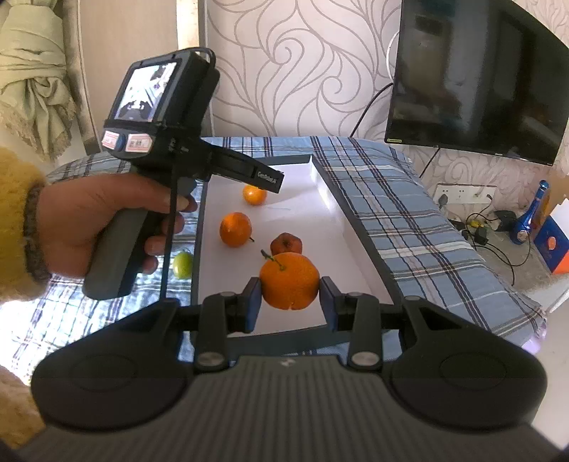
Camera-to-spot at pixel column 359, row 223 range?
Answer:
~29.3 cm
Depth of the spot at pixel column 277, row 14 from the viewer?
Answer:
~48.9 cm
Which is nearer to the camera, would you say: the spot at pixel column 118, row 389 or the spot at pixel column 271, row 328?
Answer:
the spot at pixel column 118, row 389
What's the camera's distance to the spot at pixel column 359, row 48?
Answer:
~55.4 cm
